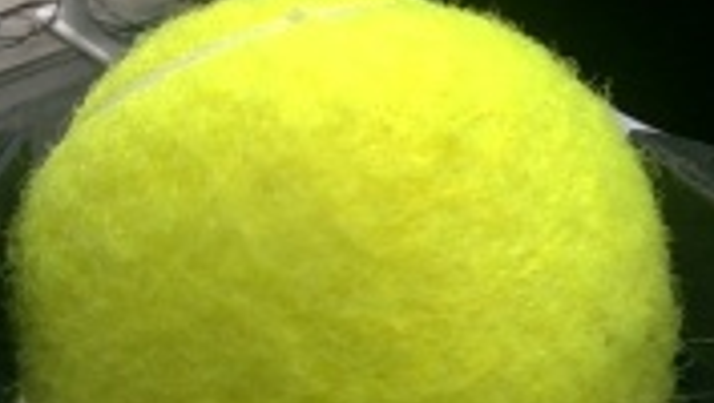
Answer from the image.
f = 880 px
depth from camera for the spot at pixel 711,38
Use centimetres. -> 129.6 centimetres.
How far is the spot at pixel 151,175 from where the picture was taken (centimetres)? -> 7.9 centimetres.
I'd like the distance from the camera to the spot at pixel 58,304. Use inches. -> 3.3 inches.
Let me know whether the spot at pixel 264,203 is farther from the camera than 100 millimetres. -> No.
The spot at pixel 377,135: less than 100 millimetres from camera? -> Yes.
